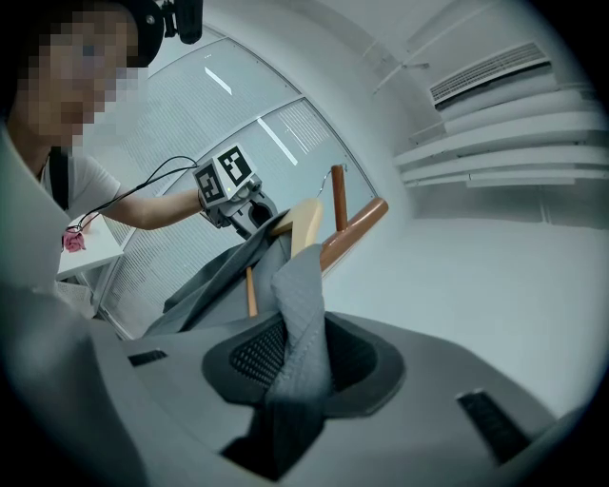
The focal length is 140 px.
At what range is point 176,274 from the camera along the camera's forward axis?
2.135 feet

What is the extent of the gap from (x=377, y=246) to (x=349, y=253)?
0.781 feet

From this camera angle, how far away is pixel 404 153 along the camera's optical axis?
85.2 centimetres

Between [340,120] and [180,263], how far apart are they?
4.390ft

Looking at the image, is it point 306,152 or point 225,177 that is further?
point 306,152

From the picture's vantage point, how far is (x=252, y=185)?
0.245 metres

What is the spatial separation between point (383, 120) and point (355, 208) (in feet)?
2.579

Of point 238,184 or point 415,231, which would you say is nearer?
point 238,184

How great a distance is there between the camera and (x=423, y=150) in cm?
73.2

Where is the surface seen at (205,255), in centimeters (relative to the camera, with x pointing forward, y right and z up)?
(68.3, -53.7, -7.5)

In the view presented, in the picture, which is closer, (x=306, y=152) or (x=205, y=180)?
(x=205, y=180)

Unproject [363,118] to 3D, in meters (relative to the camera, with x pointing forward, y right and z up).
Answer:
(0.816, 0.424, 0.898)

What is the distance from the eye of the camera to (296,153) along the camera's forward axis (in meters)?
0.777

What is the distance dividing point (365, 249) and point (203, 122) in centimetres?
134.7

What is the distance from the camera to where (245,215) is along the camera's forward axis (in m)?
0.250

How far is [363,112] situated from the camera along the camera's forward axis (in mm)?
808

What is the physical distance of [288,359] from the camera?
8.3 centimetres

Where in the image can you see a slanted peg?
(360, 225)
